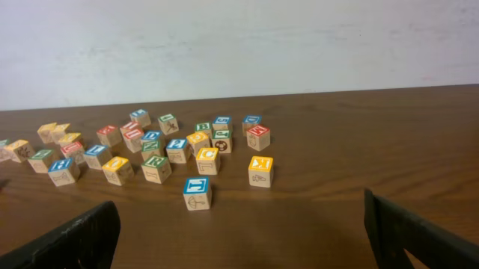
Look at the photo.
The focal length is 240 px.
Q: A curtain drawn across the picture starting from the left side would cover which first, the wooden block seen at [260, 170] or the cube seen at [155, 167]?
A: the cube
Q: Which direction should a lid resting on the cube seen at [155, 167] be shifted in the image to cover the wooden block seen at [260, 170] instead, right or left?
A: right
